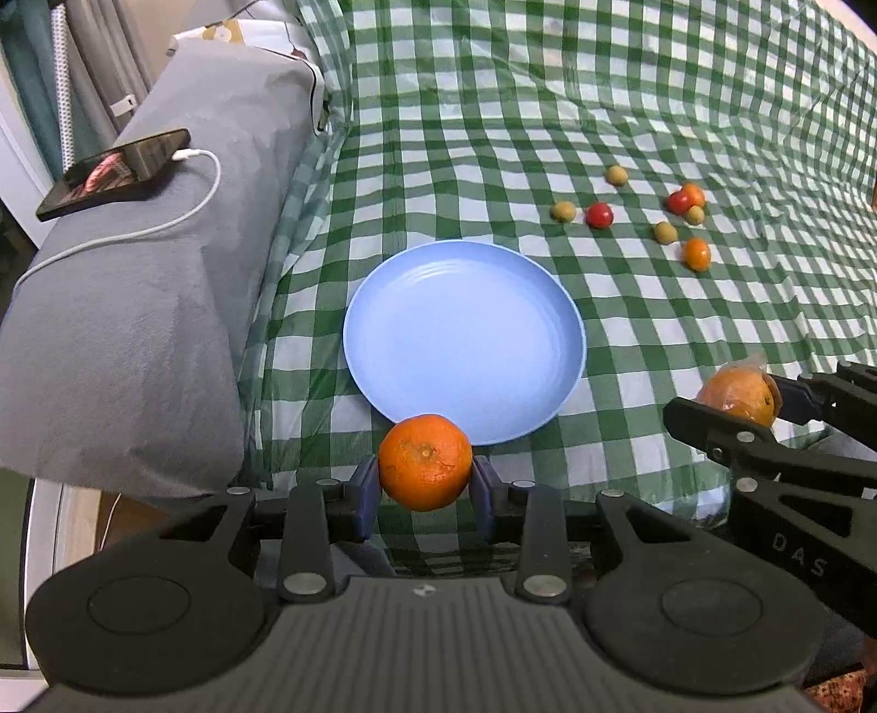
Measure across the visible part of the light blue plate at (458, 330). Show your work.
True size ≈ 19.8 cm
Edges: (349, 306), (581, 372)
Size in pixels = √((581 − 349)² + (372 − 306)²) = 241 px
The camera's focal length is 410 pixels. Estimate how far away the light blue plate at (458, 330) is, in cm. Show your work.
Distance from the camera = focal length × true size ÷ size in pixels = 410 × 19.8 ÷ 241 = 33.7 cm
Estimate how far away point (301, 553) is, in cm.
6.8
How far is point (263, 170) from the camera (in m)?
0.336
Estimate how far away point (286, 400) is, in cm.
31.2
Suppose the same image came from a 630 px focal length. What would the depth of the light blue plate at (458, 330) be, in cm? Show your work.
Distance from the camera = focal length × true size ÷ size in pixels = 630 × 19.8 ÷ 241 = 51.8 cm
